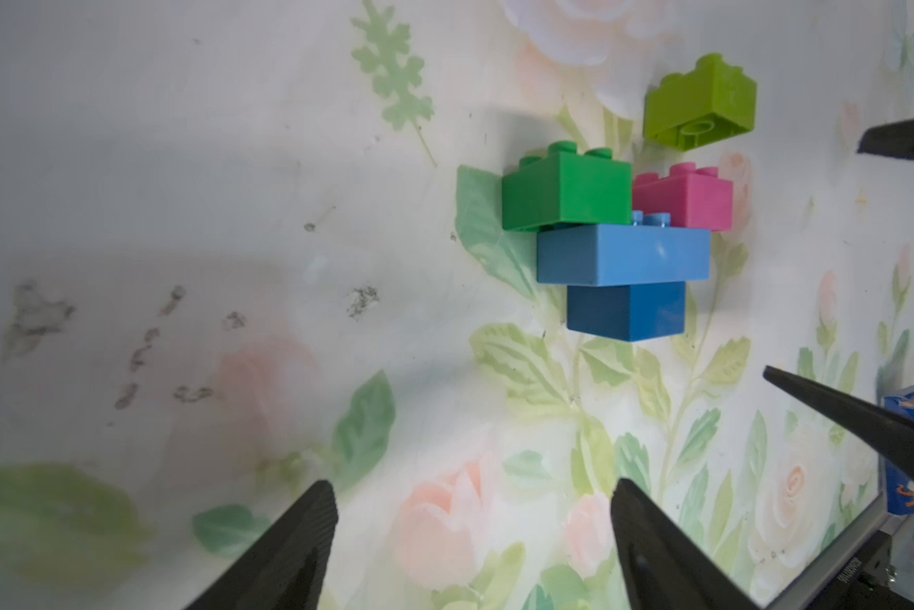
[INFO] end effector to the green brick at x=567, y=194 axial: 5.0 centimetres
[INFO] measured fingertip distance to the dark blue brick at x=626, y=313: 8.1 centimetres
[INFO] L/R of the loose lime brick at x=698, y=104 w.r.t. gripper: Right
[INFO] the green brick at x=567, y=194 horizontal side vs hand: Right
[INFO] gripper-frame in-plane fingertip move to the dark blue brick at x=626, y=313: Right by 5.6 centimetres / up by 2.6 centimetres
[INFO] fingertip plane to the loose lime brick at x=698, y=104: 10.4 centimetres
